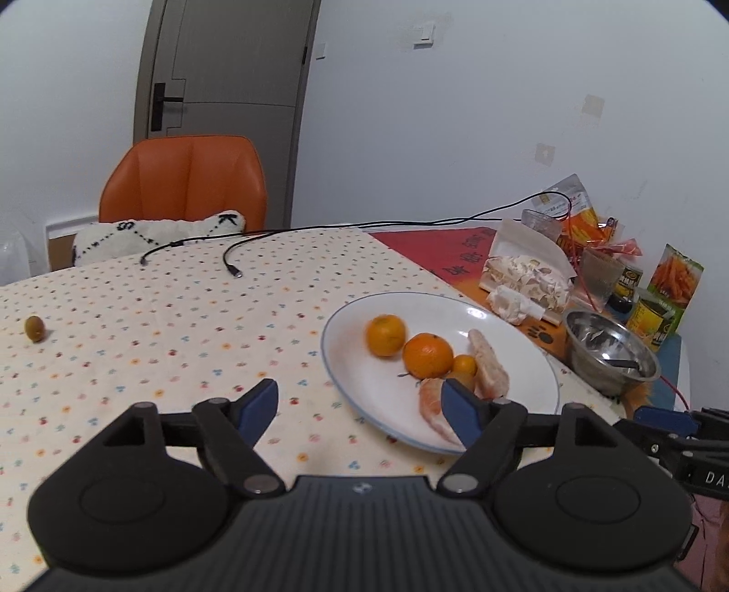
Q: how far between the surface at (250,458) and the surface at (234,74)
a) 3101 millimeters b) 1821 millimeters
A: b
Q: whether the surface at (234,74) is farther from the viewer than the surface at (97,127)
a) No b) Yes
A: b
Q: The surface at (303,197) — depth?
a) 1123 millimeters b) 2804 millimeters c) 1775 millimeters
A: c
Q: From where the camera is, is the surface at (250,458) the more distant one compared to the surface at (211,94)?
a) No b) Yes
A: a
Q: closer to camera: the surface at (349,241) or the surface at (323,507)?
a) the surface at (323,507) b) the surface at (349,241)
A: a
